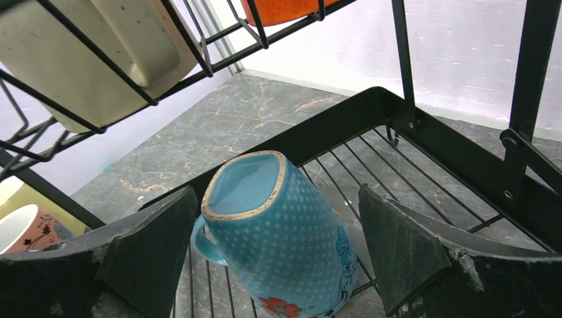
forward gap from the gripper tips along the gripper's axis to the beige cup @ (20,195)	10.6cm
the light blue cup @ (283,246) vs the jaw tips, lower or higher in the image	lower
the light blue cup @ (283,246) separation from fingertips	2.9cm
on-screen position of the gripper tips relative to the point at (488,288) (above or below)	above
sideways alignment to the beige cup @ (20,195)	32.0cm left
